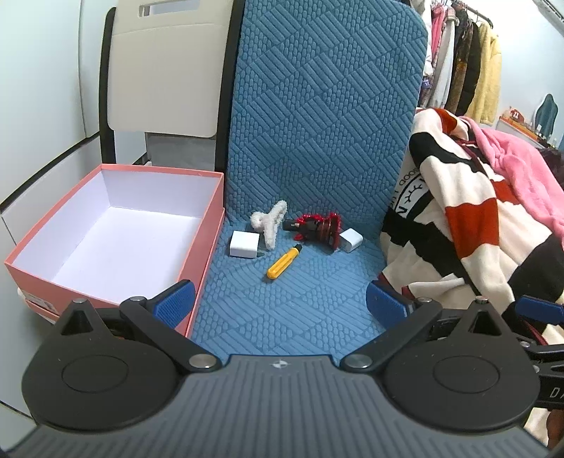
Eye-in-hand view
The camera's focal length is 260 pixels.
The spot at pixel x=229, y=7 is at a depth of 37 centimeters.
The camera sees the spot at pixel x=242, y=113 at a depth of 47 centimeters.
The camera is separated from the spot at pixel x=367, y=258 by 55 centimeters.
